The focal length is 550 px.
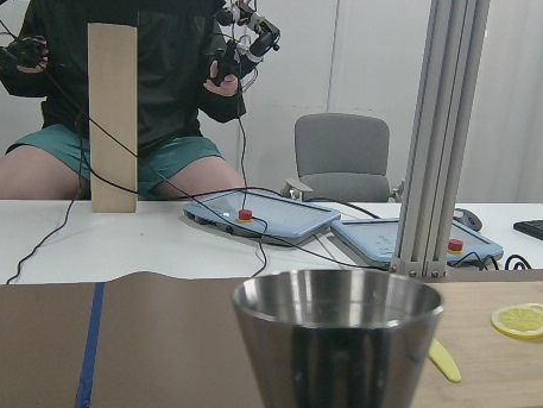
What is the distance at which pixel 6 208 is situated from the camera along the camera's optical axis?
1.201 metres

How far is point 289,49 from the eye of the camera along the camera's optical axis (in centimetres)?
252.8

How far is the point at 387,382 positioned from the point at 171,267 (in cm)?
84.6

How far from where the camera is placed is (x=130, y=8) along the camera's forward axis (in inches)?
44.26

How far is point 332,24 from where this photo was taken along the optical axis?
2541 mm

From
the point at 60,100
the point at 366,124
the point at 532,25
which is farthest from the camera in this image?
the point at 532,25

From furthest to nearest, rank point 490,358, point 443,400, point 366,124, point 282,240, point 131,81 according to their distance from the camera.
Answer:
point 366,124 → point 131,81 → point 282,240 → point 490,358 → point 443,400

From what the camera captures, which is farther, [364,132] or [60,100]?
[364,132]

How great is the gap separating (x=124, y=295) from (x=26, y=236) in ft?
1.761

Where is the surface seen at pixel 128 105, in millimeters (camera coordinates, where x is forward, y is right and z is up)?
(1183, -301, 209)

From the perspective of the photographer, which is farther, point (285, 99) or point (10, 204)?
point (285, 99)

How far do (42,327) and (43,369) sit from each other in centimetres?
7.2

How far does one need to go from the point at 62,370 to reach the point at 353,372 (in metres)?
0.399

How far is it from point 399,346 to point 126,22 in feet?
3.662

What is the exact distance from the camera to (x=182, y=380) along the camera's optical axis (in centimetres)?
47.2

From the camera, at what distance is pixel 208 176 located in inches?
57.16

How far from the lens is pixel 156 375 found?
47.5cm

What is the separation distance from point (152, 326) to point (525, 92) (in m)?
2.506

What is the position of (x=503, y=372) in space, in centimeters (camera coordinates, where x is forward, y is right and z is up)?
(48.2, 20.6, -15.0)

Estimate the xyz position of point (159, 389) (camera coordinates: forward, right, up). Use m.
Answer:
(0.457, -0.092, -0.153)

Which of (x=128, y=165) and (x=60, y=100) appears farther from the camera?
(x=60, y=100)

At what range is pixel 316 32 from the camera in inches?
99.89

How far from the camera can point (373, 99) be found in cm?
270.6
